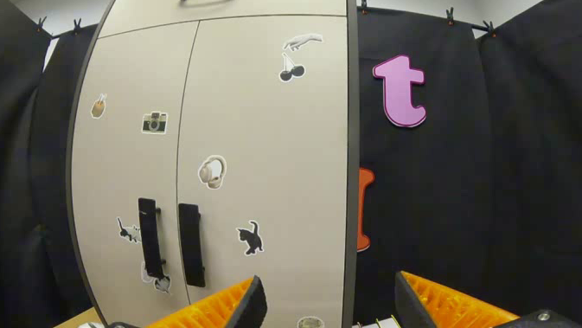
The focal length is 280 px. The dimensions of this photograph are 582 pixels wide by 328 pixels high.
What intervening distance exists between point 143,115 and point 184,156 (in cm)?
11.5

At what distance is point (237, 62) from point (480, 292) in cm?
120.0

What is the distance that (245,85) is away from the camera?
39.9 centimetres

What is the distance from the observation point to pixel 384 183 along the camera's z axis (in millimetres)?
833

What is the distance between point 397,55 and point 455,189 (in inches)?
23.52

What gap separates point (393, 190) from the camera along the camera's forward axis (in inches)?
32.72

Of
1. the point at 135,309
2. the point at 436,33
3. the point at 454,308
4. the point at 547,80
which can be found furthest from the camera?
the point at 436,33

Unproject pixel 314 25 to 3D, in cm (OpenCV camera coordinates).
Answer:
(3.3, -26.2, 40.5)

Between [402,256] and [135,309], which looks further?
[402,256]

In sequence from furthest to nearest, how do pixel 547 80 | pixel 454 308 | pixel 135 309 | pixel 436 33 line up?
pixel 436 33 > pixel 547 80 > pixel 135 309 > pixel 454 308

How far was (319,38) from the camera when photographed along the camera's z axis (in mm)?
402

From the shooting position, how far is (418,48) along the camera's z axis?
901mm

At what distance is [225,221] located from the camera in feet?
1.262

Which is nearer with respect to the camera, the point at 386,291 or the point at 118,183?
the point at 118,183

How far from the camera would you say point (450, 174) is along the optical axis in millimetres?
831

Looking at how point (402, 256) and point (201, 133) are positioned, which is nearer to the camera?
point (201, 133)

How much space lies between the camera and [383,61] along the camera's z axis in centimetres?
89.6

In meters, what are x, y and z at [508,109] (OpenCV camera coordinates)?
(0.823, -0.227, 0.789)

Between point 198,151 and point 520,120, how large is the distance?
1.042 m

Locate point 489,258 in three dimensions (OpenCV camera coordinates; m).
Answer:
(0.741, 0.433, 0.796)

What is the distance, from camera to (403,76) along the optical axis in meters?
0.868

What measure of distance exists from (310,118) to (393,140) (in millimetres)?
550

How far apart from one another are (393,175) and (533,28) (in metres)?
0.887
